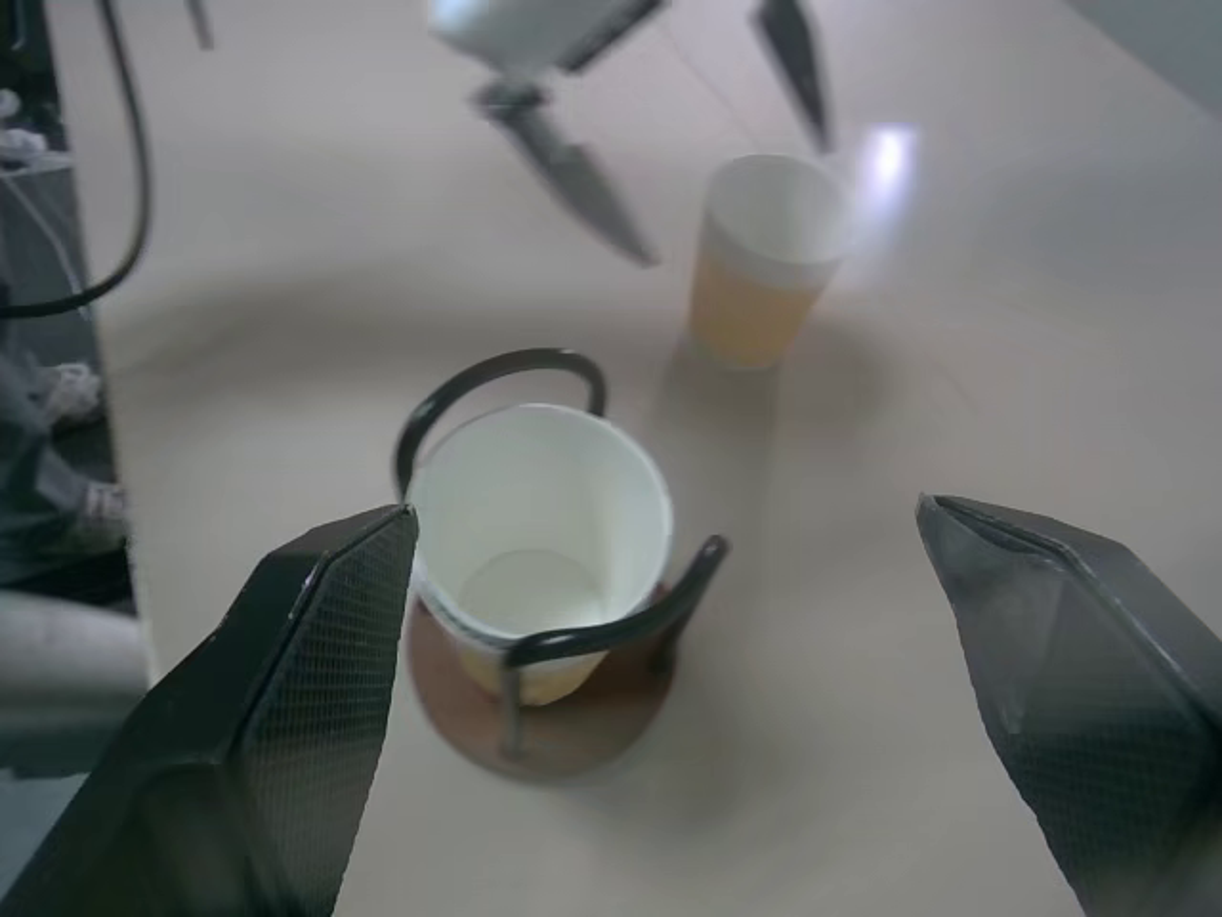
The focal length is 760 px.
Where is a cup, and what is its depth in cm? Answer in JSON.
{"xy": [774, 234], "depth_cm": 33.5}
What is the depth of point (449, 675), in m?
0.287
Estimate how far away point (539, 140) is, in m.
0.242
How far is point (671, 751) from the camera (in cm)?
27.9
